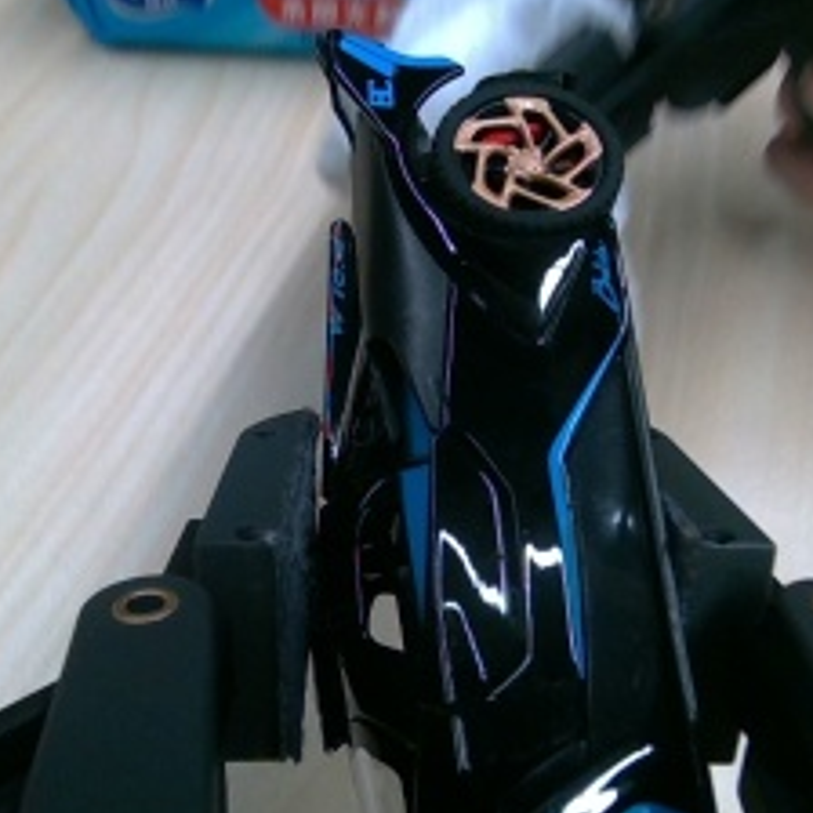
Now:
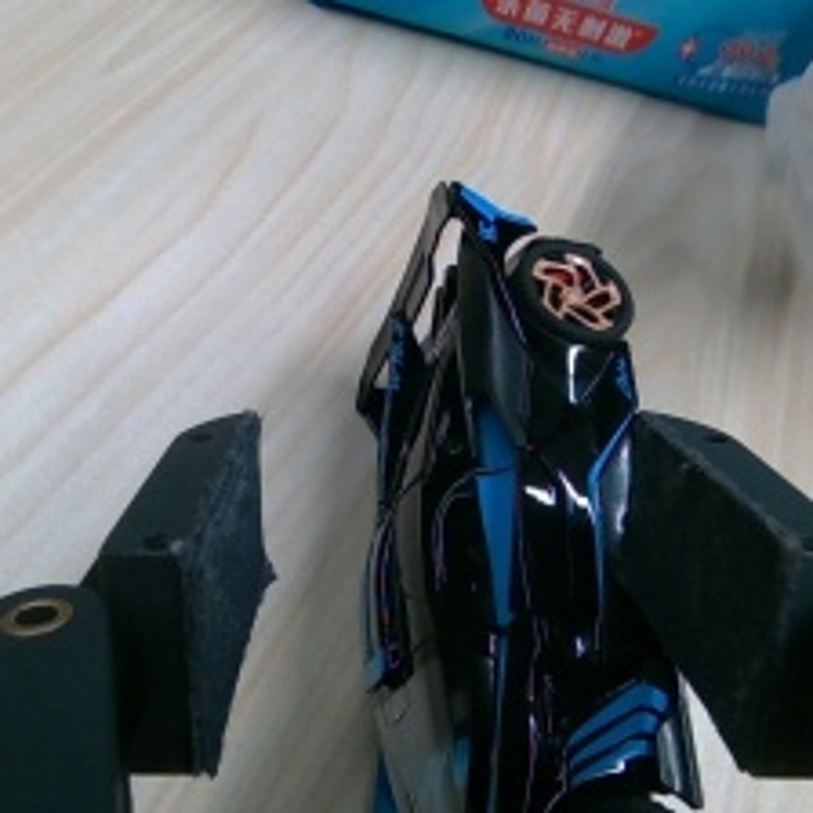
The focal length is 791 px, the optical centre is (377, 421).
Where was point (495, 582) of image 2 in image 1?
moved
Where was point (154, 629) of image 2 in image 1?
on the gripper
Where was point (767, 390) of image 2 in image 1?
hidden
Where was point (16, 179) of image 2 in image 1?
out of view
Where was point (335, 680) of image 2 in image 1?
out of view
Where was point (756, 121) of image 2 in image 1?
hidden
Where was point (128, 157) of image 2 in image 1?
out of view
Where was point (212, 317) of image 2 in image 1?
out of view
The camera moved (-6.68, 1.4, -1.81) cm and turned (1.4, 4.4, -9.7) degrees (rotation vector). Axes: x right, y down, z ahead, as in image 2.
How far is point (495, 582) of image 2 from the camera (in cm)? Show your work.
Match in image 1: it moved, so can't triangulate
Estimated depth ≈ 9.5 cm
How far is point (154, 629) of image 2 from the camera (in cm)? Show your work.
Match in image 1: it moves with the camera, so can't triangulate
Estimated depth ≈ 6.7 cm
